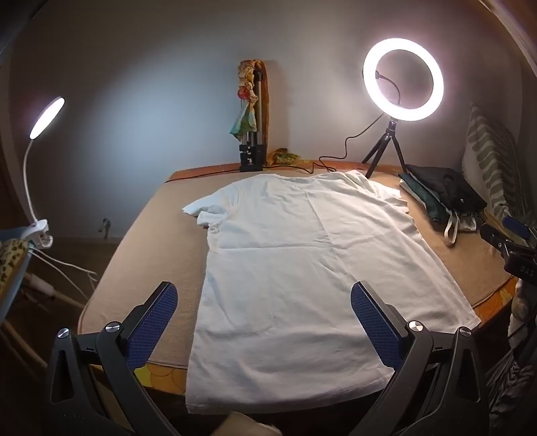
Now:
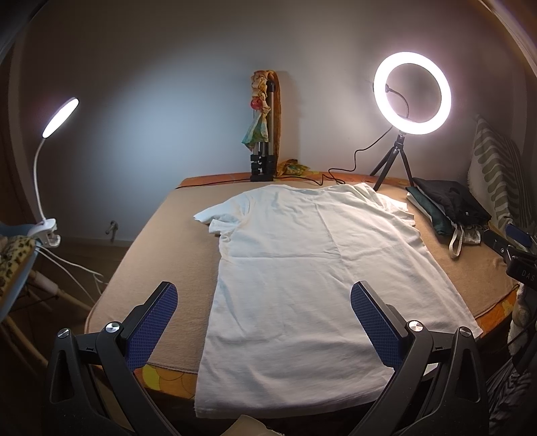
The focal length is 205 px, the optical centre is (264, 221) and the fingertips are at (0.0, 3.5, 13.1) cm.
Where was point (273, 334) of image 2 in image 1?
[263, 326]
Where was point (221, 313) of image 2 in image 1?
[210, 306]
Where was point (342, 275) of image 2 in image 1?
[333, 264]
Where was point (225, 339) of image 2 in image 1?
[214, 332]
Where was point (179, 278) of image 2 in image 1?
[168, 271]
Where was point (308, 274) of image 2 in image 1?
[299, 263]
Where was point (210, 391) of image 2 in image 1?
[200, 387]
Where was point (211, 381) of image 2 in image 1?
[201, 376]
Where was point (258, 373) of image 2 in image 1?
[248, 367]
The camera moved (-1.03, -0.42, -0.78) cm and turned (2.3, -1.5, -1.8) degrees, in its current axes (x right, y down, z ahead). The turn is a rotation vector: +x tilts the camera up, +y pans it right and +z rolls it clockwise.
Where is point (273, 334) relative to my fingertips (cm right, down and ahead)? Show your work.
In image 1: (263, 326)
Lens distortion: too large to triangulate
Depth by eye ≈ 22.4 cm
Right of the camera ≈ 1.1 cm
Down from the camera ≈ 14.0 cm
From the fingertips = (right, down, depth) − fingertips = (1.1, 14.0, 22.4) − (0.0, 3.5, 13.1) = (1.1, 10.5, 9.3) cm
Would closing now pinch that exact spot? no
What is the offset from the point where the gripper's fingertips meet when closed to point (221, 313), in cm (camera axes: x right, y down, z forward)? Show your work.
In image 1: (210, 306)
Lens distortion: small
Corrected for the turn = (210, 306) rotated by (-2.3, 1.5, 1.8) degrees = (212, 314)
Parallax in x = 212 − 221 = -9 px, too small to triangulate
Depth by eye ≈ 24.9 cm
Right of the camera ≈ -5.7 cm
Down from the camera ≈ 12.4 cm
From the fingertips = (right, down, depth) − fingertips = (-5.7, 12.4, 24.9) − (0.0, 3.5, 13.1) = (-5.7, 8.9, 11.8) cm
Would closing now pinch that exact spot? no
